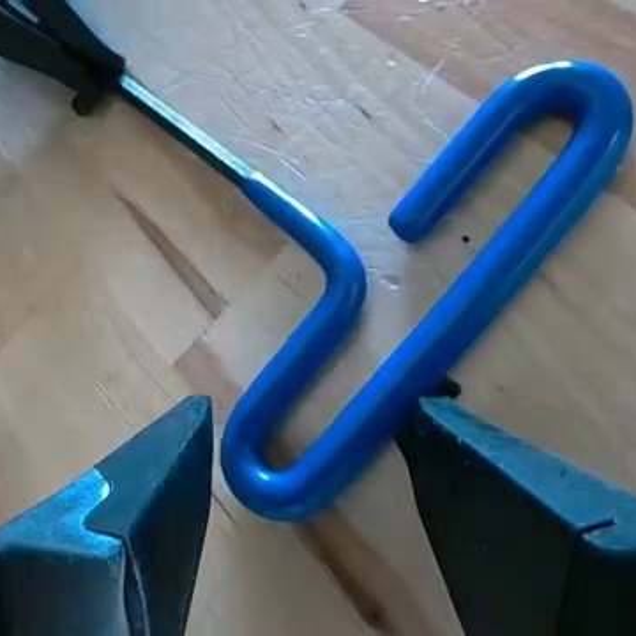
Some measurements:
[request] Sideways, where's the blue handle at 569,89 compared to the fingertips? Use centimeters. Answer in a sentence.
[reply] The side offset from the fingertips to the blue handle at 569,89 works out to 4.2 centimeters right.
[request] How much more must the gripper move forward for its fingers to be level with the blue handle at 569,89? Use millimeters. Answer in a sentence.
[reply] Ignoring sideways offset, the blue handle at 569,89 is ahead of the fingertips along the approach axis by 10 millimeters.
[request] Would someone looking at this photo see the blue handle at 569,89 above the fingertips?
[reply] Yes.
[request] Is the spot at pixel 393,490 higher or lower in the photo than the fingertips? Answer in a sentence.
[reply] The spot at pixel 393,490 is lower in the photo.
